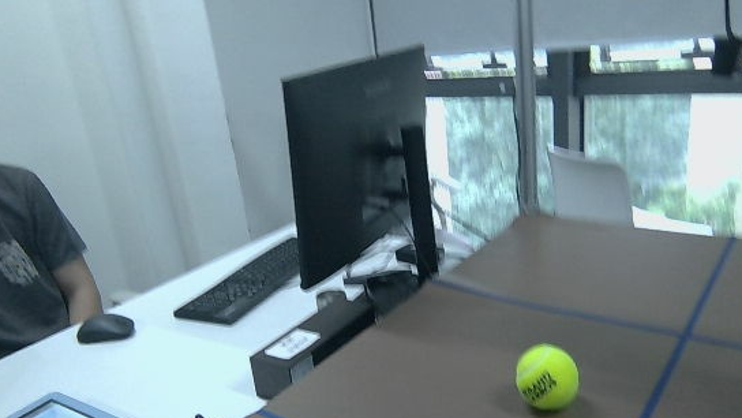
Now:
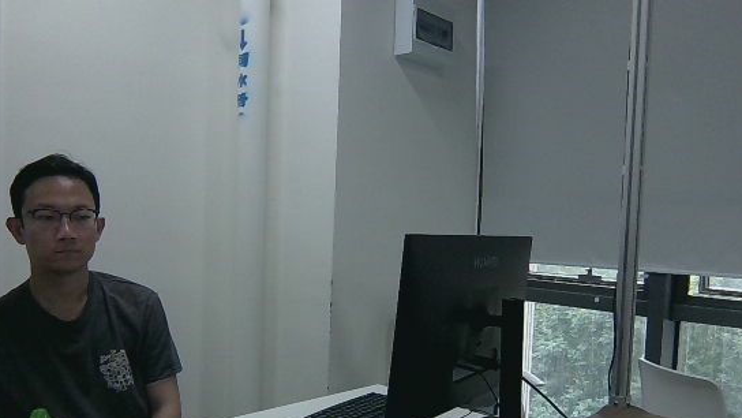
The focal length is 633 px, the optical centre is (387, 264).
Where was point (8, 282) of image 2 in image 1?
out of view
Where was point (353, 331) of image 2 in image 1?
[262, 163]
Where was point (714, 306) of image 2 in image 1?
[615, 76]
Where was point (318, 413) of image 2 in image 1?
[239, 271]
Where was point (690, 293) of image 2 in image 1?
[592, 65]
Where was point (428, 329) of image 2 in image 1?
[330, 182]
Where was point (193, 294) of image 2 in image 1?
[79, 152]
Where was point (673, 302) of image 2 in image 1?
[576, 78]
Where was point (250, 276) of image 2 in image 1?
[137, 123]
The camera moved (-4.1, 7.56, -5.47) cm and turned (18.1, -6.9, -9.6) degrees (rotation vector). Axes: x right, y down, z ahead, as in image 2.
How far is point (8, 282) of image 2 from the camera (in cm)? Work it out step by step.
Match in image 1: out of view, so can't triangulate
Depth ≈ 214.8 cm
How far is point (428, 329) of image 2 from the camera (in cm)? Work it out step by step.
Match in image 1: (330, 182)
Lens distortion: small
Corrected for the turn = (330, 182) rotated by (-18.1, 6.9, 9.6) degrees = (404, 381)
Disparity in y = 381 - 329 = 52 px
Pixels from centre = 381 - 264 = 117 px
Depth = (focal length * move down - pixels from centre * move ahead) / disparity = (633 * 7.56 - 117 * (-5.47)) / 52 = (4785.48 - (-639.99)) / 52 = 5425.47 / 52 = 104.3 cm
